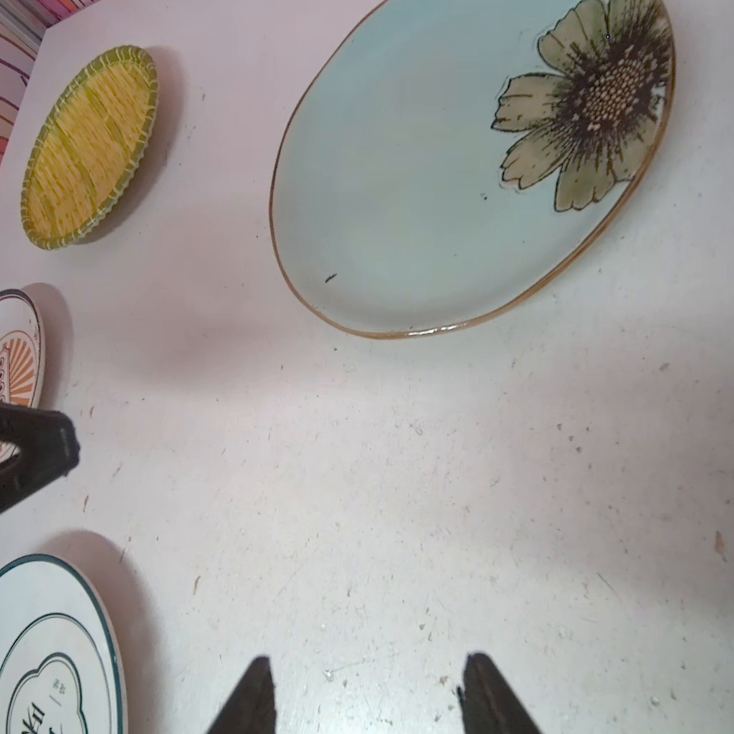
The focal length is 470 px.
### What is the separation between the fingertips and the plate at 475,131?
24.8 centimetres

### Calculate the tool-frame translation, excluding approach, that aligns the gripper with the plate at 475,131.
5.1 centimetres to the right; 10.0 centimetres up

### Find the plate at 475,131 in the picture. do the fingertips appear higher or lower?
lower

